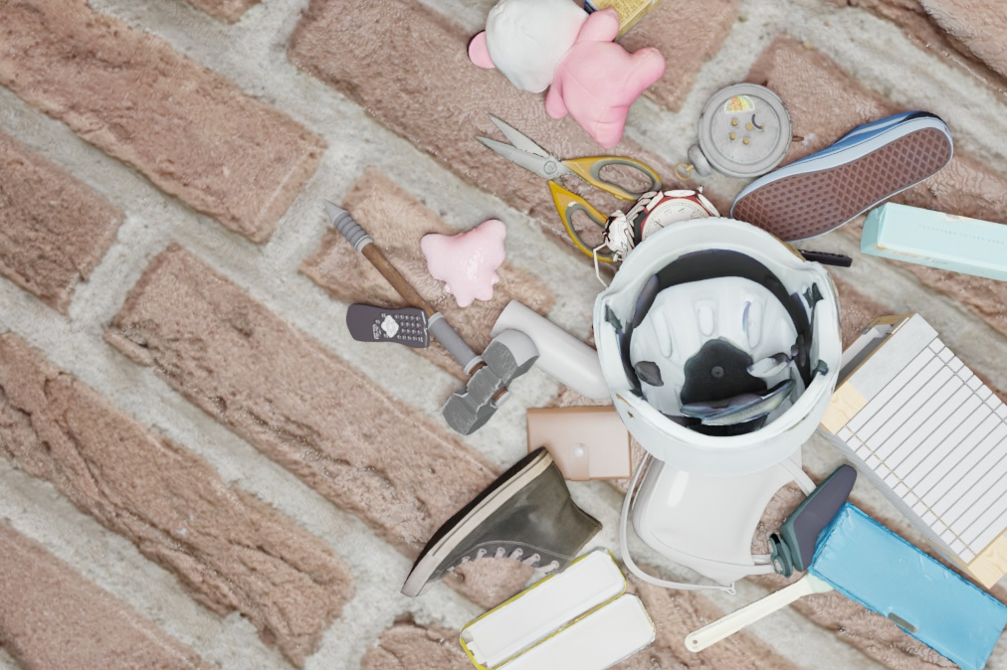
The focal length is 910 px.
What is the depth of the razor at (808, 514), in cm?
100.2
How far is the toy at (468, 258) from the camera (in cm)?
104.4
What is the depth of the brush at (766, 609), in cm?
105.4
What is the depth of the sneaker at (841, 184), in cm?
101.6
